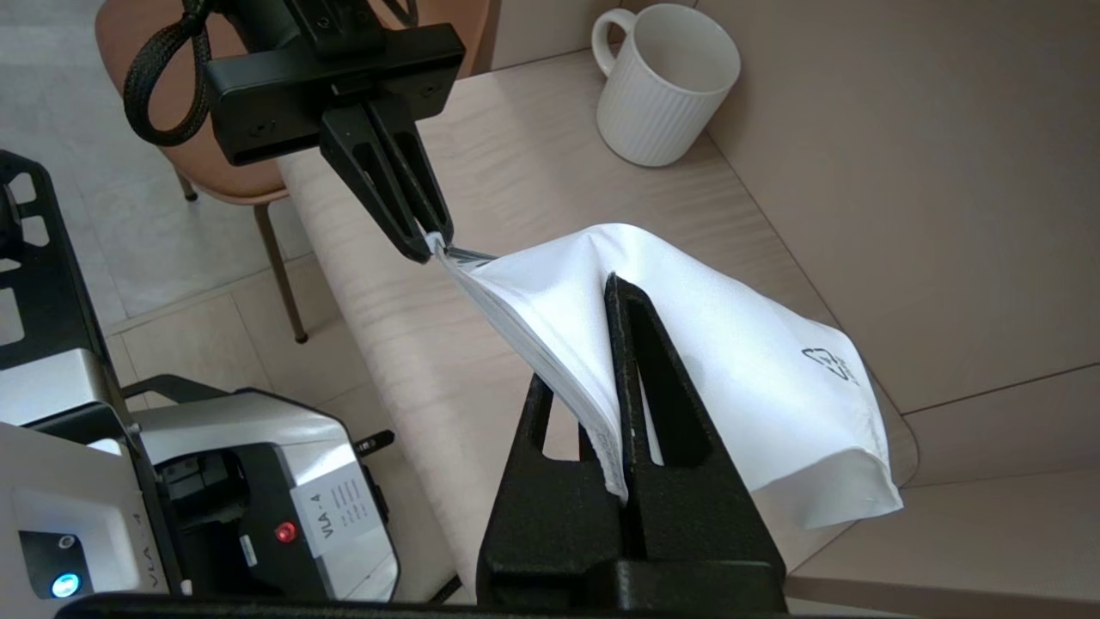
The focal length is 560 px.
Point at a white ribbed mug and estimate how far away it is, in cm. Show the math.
Position in the image: (655, 127)
Opposite edges: (604, 88), (735, 80)
Size in pixels = √((735 - 604)² + (88 - 80)²) = 131 px
Actual size ≈ 10.4 cm
Distance = focal length · actual size / size in pixels = 560 · 10.4 / 131 = 44.5 cm
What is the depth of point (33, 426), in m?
0.465
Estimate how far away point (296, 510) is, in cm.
81.0
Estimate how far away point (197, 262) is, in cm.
126.2
